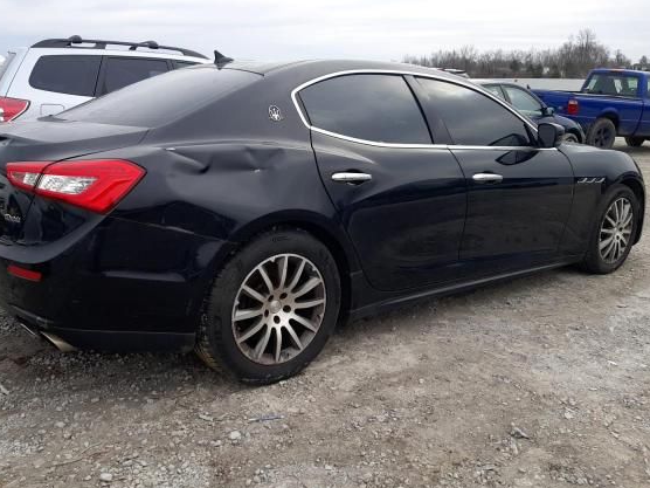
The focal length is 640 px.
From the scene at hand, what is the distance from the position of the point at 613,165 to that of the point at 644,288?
0.92 meters

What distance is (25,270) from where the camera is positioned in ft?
8.25

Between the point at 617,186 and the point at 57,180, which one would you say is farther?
the point at 617,186

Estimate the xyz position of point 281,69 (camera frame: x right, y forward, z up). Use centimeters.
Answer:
(-22, 325, 89)

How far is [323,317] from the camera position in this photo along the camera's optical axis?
10.3ft

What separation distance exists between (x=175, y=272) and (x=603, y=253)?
3.49m

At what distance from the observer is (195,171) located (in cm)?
267

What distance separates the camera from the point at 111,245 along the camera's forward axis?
8.16 feet

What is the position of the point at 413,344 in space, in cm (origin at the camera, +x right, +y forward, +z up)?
(49, 356, -56)

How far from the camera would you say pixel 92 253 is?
8.09ft

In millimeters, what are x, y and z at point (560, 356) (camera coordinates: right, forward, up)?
(1268, 3483, -605)

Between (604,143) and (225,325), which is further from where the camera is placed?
(604,143)

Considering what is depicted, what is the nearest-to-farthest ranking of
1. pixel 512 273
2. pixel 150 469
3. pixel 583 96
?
1. pixel 150 469
2. pixel 512 273
3. pixel 583 96

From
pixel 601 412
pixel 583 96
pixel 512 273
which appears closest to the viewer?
pixel 601 412

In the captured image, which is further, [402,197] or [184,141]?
[402,197]

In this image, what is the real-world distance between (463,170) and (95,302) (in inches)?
84.5

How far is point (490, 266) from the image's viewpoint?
155 inches

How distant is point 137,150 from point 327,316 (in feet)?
3.97

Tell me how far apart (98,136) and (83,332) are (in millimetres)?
832

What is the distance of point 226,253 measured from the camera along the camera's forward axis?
2.72m

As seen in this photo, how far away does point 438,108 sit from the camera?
3.75 meters

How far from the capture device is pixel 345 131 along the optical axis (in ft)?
10.7

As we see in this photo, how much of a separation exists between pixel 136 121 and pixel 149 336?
1.00 meters
